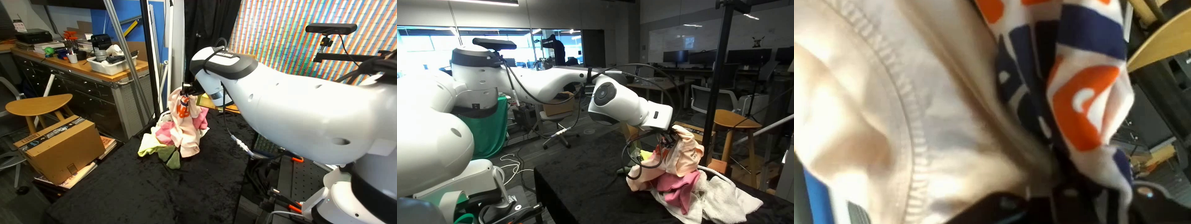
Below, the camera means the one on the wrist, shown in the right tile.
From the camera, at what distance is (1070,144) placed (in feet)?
0.446

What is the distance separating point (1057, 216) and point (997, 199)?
17 millimetres

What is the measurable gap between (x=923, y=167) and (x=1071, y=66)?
60 mm

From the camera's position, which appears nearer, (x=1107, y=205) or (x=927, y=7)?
(x=1107, y=205)

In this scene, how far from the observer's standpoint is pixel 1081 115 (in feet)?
0.439

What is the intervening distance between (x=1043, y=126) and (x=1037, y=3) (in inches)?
1.60

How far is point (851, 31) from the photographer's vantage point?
0.492ft

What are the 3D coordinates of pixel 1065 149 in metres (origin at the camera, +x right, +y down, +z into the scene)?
(0.023, 0.012, 0.141)

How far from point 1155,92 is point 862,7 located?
2.575m

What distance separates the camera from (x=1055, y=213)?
4.59 inches

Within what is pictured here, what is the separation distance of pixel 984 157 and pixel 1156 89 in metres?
2.556

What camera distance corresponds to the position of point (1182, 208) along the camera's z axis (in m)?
0.125

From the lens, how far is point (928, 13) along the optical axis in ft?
0.506

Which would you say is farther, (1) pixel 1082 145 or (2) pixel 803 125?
(2) pixel 803 125

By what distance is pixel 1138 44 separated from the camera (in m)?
1.425

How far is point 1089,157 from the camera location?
133 millimetres

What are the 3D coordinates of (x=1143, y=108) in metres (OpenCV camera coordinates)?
(0.927, -0.022, 2.685)

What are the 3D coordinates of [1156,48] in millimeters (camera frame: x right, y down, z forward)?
(549, -214, 1466)

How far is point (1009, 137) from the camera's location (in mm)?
155

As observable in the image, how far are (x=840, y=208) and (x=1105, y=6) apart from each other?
37.48 inches
